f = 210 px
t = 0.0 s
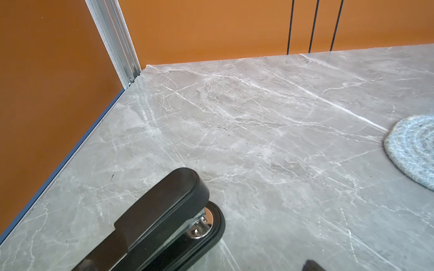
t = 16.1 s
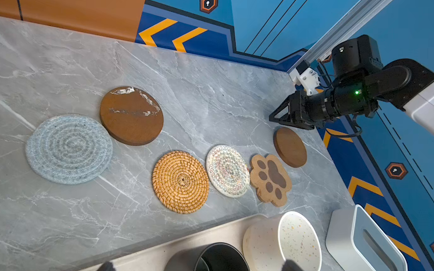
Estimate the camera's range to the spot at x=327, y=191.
~23.3 inches.

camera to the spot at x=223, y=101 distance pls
~21.0 inches.

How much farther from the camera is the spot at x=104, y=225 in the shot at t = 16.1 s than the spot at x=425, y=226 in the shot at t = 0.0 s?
4.1 inches.

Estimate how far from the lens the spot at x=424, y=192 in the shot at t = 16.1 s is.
~23.0 inches.

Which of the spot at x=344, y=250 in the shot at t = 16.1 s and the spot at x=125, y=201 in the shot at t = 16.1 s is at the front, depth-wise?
The spot at x=125, y=201 in the shot at t = 16.1 s.

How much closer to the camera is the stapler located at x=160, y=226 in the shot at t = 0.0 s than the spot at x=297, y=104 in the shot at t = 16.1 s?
14.3 inches.

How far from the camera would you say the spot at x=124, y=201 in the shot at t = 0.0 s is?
~8.3 inches.

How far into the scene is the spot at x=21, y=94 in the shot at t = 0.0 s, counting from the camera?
~10.8 inches.

